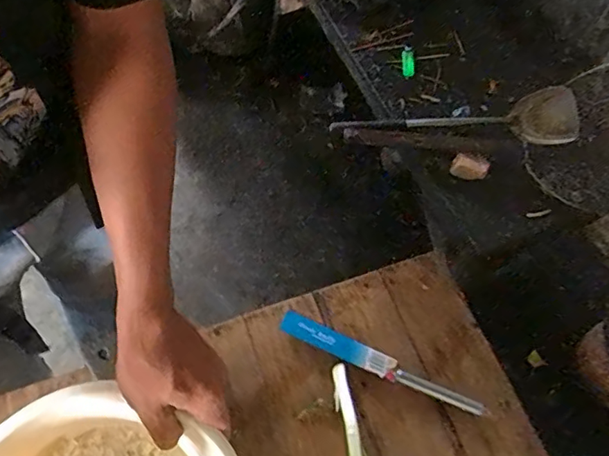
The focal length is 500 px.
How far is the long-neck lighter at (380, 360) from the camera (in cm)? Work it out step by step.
Edges: (282, 318), (483, 414)
Physical span ≈ 24.0 cm
Span in the image = sqrt((483 - 282)^2 + (414 - 318)^2) = 223 px
Depth = focal length * physical span / span in the image = 500 * 24.0 / 223 = 53.8 cm
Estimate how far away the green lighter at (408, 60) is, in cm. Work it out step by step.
Edges: (407, 46), (408, 78)
Physical span ≈ 7.2 cm
Span in the image = sqrt((408 - 407)^2 + (78 - 46)^2) = 32 px
Depth = focal length * physical span / span in the image = 500 * 7.2 / 32 = 112.5 cm
